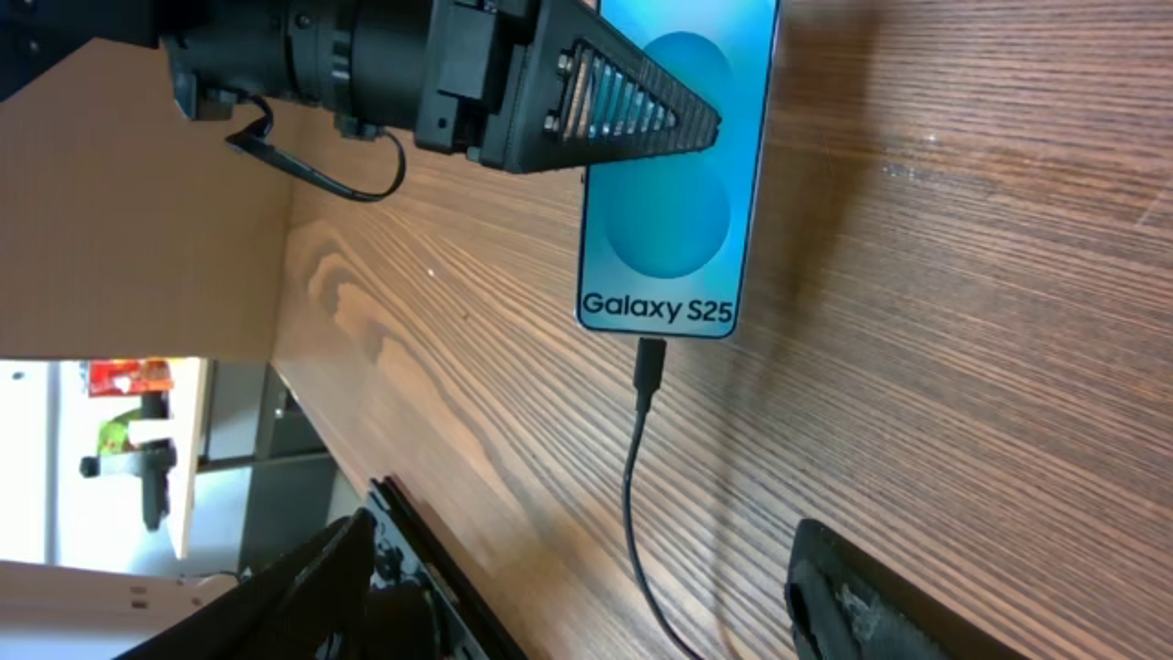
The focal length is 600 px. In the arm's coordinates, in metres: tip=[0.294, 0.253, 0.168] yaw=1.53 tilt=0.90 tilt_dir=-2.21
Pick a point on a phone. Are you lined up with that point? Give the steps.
Phone: at (669, 204)
Going straight down, the gripper lands at: (930, 437)
Offset right in the image: about -0.074 m
Offset up in the image: about 0.088 m
Image right, in the arm's axes = (cos(yaw), sin(yaw)) = (cos(1.53), sin(1.53)) = (0.041, 0.999)
Image up, in the arm's axes = (-sin(yaw), cos(yaw)) = (-0.999, 0.041)
Move = offset right * image right + offset up * image up = -0.074 * (0.041, 0.999) + 0.088 * (-0.999, 0.041) = (-0.091, -0.070) m
Target = tip + move = (0.294, 0.253) + (-0.091, -0.070) = (0.203, 0.183) m
Length of the move = sqrt((-0.091)^2 + (-0.070)^2) = 0.115 m
Lined up (within 0.02 m)? 0.115 >= 0.02, so no
